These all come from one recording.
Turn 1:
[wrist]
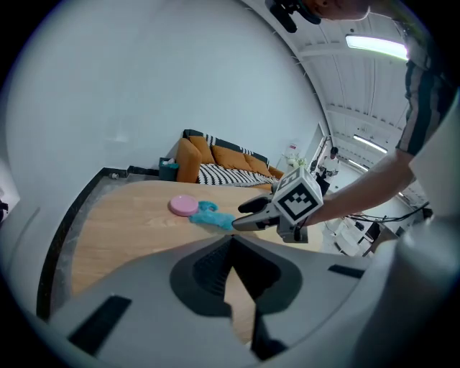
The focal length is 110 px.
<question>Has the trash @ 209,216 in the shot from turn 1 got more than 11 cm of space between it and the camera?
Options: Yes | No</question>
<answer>Yes</answer>
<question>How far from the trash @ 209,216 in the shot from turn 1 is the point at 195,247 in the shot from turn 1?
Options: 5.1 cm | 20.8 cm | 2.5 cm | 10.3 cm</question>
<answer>20.8 cm</answer>
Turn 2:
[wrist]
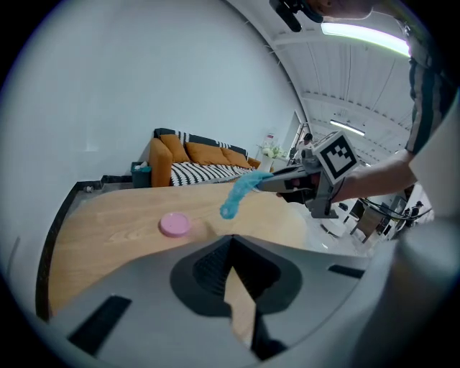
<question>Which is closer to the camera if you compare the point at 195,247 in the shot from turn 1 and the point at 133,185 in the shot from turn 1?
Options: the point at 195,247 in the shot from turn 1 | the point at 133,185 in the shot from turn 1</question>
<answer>the point at 195,247 in the shot from turn 1</answer>
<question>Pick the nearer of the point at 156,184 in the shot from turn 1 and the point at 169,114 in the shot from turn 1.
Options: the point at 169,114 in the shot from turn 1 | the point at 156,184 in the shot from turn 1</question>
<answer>the point at 156,184 in the shot from turn 1</answer>
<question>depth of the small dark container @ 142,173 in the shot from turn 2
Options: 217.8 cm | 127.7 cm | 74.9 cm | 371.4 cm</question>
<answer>74.9 cm</answer>
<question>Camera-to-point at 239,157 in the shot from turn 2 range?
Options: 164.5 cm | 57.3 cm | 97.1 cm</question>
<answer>164.5 cm</answer>
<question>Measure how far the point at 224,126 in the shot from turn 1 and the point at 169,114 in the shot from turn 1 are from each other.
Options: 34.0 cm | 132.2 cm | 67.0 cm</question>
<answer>67.0 cm</answer>
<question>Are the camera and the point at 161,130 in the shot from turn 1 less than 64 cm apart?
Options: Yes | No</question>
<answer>No</answer>
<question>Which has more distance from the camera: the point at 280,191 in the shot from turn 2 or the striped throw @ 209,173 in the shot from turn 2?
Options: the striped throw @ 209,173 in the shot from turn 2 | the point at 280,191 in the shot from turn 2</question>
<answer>the striped throw @ 209,173 in the shot from turn 2</answer>
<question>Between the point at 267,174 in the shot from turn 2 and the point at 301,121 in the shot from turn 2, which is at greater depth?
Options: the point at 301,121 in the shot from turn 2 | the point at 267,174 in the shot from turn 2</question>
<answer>the point at 301,121 in the shot from turn 2</answer>
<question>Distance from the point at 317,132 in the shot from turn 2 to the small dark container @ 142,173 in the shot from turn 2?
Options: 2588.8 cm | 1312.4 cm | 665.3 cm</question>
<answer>665.3 cm</answer>
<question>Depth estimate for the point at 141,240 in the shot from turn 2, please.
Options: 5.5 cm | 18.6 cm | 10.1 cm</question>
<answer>18.6 cm</answer>
